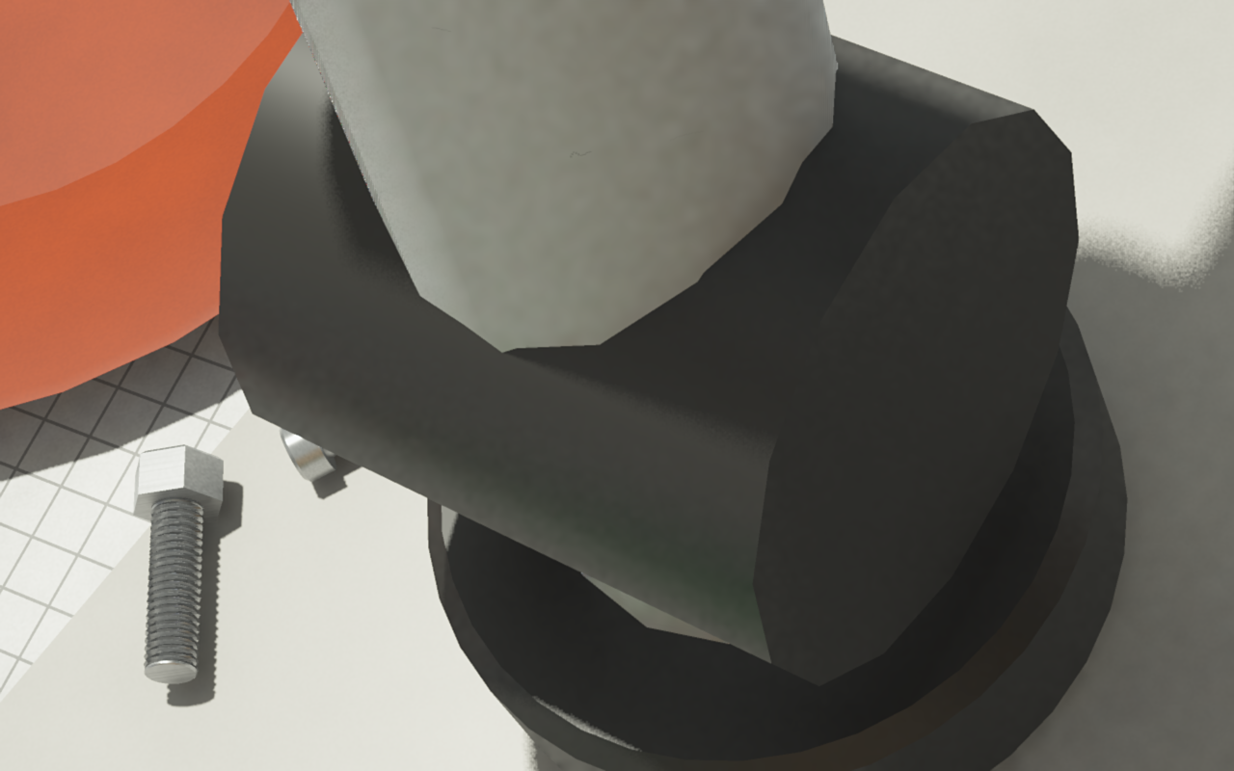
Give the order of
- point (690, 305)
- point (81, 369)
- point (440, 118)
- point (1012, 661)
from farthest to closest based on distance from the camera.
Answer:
point (81, 369) > point (1012, 661) > point (690, 305) > point (440, 118)

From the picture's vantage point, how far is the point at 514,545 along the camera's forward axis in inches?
21.32

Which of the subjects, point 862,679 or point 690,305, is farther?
point 862,679

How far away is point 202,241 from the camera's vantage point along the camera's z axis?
2.020ft

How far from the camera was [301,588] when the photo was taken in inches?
23.26

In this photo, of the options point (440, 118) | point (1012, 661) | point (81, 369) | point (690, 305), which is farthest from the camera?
point (81, 369)

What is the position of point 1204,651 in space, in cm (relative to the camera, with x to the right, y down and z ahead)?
(9.8, 4.5, 53.5)

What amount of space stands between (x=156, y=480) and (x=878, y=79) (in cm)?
19.4

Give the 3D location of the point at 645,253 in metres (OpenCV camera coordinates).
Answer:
(0.004, -0.018, 0.427)

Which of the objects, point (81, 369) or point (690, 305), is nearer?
point (690, 305)

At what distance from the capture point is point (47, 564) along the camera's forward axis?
2.002ft

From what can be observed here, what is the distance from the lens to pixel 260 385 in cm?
48.7

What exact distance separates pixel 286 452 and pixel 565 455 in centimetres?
16.6

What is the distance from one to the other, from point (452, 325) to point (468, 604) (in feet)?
0.32

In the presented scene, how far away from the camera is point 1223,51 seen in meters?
0.59

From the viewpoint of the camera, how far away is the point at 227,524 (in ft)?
1.98

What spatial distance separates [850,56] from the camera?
463 mm

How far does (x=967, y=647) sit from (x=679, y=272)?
0.11 meters

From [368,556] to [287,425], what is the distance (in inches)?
3.97

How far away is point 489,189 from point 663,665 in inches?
5.16

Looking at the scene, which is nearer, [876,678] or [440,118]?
[440,118]

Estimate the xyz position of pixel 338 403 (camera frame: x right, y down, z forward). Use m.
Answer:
(-0.041, 0.003, 0.474)

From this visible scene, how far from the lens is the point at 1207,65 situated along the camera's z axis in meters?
0.59
